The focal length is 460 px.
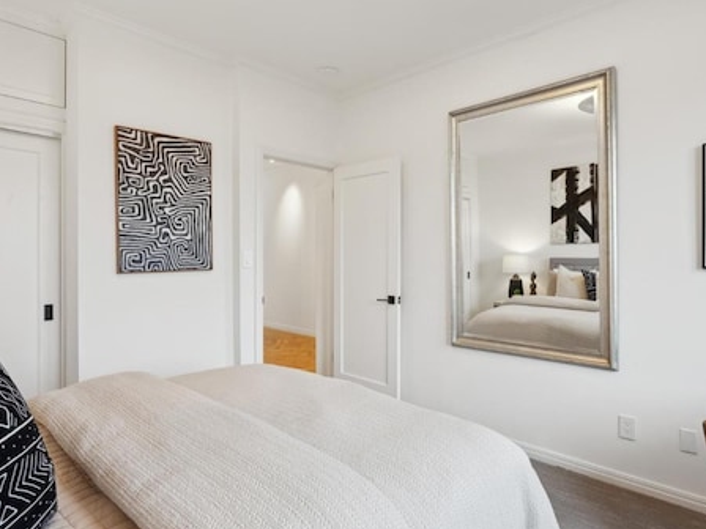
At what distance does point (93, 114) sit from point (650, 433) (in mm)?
3524

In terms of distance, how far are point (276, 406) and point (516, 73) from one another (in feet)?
7.97

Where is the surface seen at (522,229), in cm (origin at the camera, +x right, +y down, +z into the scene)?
(106, -22, 279)

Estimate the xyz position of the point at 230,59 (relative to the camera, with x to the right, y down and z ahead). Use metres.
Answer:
(-0.85, -1.44, 3.25)

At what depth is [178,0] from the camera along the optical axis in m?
2.55

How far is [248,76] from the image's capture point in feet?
11.1

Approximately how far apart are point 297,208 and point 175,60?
3889 millimetres

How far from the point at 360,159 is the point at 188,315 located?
70.5 inches

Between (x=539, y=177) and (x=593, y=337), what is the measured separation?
983 mm

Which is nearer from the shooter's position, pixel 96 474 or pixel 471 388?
pixel 96 474

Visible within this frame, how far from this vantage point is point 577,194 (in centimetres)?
254

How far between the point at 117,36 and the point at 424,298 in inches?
101

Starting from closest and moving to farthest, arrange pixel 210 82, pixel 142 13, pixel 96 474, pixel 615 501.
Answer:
pixel 96 474 < pixel 615 501 < pixel 142 13 < pixel 210 82

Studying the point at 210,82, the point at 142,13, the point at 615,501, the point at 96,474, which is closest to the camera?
the point at 96,474

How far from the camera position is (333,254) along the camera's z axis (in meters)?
4.03

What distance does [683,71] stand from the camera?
7.08 feet

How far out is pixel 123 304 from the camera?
2.86m

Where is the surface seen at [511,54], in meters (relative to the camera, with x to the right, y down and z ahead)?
(1.00, -1.33, 2.82)

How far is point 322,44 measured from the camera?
3018 millimetres

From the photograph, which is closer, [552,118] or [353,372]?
[552,118]

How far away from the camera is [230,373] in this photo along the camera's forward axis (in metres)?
2.11

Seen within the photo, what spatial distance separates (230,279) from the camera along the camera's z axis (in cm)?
333

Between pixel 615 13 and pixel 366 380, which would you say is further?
pixel 366 380
